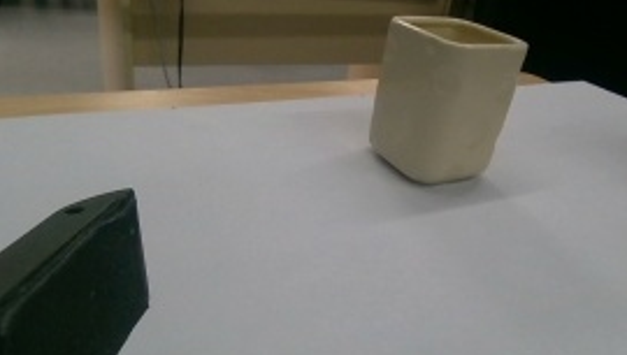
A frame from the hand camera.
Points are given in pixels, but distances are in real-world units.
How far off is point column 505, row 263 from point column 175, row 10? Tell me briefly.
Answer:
Approximately 58.2 in.
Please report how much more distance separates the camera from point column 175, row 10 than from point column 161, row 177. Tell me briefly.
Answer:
Point column 175, row 10 sits 48.0 in further back.
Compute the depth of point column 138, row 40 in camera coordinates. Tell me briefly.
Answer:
That's 62.4 in.
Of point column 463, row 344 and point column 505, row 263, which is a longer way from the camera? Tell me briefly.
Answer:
Point column 505, row 263 is further.
